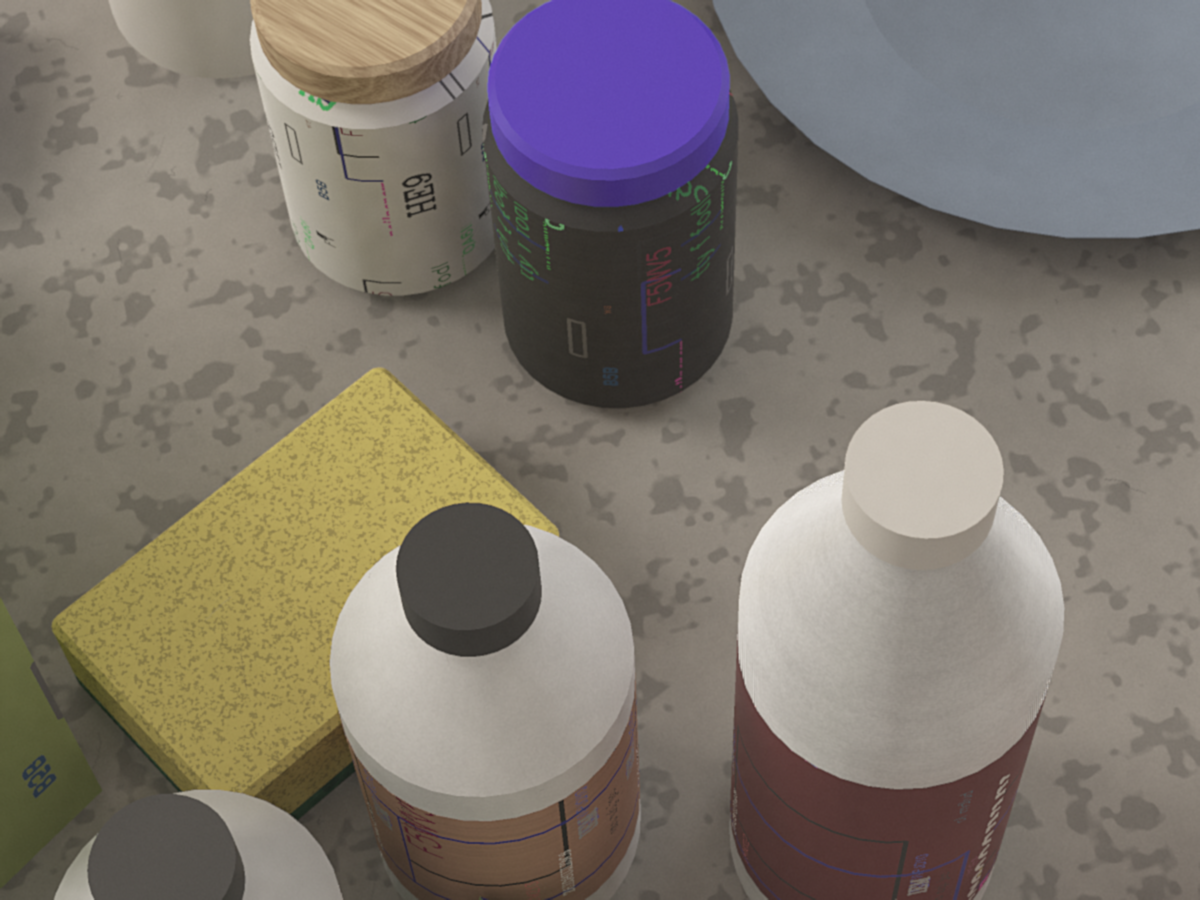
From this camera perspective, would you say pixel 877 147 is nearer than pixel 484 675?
No

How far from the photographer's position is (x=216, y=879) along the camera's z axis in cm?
50.3

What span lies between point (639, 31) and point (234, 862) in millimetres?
241

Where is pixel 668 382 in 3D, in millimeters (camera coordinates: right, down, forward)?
(19, -19, 693)

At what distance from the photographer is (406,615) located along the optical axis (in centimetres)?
52.8

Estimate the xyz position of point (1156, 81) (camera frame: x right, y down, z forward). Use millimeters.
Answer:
(167, -111, 753)

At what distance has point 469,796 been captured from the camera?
1.782 ft

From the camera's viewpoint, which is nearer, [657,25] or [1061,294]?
[657,25]

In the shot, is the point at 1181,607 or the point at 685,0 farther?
the point at 685,0

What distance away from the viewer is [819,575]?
50.2 centimetres

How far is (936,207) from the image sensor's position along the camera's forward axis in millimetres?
717

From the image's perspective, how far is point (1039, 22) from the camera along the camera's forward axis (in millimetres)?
766

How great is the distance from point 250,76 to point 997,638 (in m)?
0.360

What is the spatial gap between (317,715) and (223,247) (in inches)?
6.85

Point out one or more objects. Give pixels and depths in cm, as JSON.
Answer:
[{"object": "sponge", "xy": [270, 597], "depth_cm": 64.1}, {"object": "bottle", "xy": [492, 712], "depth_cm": 53.5}]

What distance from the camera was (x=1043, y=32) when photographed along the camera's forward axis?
764mm

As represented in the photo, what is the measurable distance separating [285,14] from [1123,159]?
0.251 meters

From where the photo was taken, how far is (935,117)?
0.743 meters
